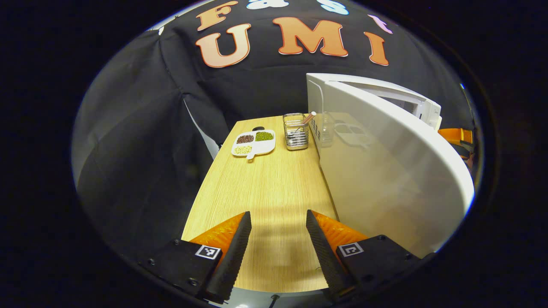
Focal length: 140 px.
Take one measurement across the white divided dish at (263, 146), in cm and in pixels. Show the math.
Actual size ≈ 15.9 cm
Edges: (232, 147), (275, 142)
Size in pixels = √((275 - 232)² + (147 - 142)²) = 43 px
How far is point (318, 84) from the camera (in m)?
0.256
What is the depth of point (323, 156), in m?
0.309
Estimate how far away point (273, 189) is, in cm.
32.5
